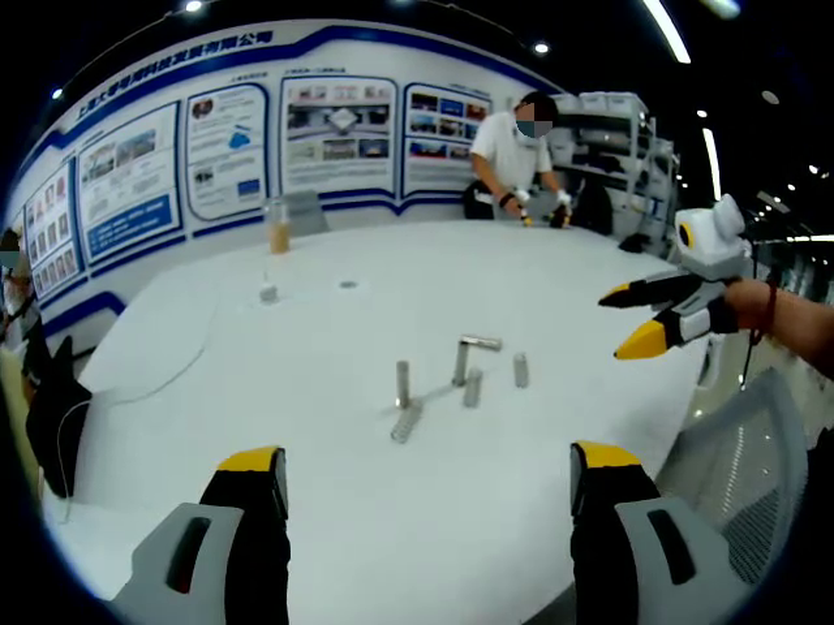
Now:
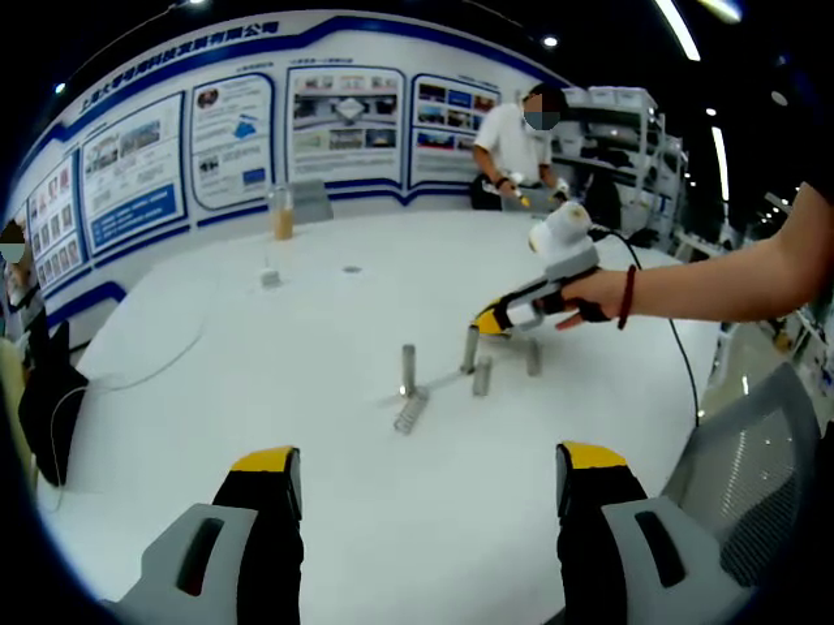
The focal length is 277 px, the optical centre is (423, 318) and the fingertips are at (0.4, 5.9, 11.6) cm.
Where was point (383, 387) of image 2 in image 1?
[379, 399]
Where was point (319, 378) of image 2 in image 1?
[319, 391]
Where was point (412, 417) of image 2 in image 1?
[408, 428]
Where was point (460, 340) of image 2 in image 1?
[451, 354]
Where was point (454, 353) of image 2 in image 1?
[445, 367]
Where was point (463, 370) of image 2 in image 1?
[454, 383]
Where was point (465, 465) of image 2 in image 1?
[458, 471]
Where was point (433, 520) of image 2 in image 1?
[428, 522]
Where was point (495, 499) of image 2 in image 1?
[488, 501]
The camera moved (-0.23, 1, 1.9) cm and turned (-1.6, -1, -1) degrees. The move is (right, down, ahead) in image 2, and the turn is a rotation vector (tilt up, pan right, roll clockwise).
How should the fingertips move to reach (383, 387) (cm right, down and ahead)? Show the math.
Same point in image 1: (379, 399)
Lens distortion: small
With the camera's turn undone = (379, 399) rotated by (1.6, 1, 1) degrees = (383, 390)
Disparity in y = 390 - 387 = 3 px, too small to triangulate
Depth by eye ≈ 28.0 cm
Right of the camera = (x - centre x) · depth / focal length = (383 - 423) · 28.0 / 277 = -4.0 cm
Down from the camera = (y - centre y) · depth / focal length = (387 - 318) · 28.0 / 277 = 7.0 cm
Offset = (right, down, depth) - fingertips = (-4.0, 7.0, 28.0) - (0.4, 5.9, 11.6) = (-4.4, 1.1, 16.4) cm
Would the fingertips close on that exact spot? no
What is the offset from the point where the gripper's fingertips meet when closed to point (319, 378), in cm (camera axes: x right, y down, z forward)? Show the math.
Same point in image 1: (319, 391)
Lens distortion: small
With the camera's turn undone = (319, 391) rotated by (1.6, 1, 1) degrees = (324, 381)
Disparity in x = 324 - 319 = 5 px, too small to triangulate
Depth by eye ≈ 28.5 cm
Right of the camera ≈ -11.4 cm
Down from the camera ≈ 6.5 cm
Offset = (right, down, depth) - fingertips = (-11.4, 6.5, 28.5) - (0.4, 5.9, 11.6) = (-11.8, 0.6, 16.9) cm
Would the fingertips close on that exact spot? no
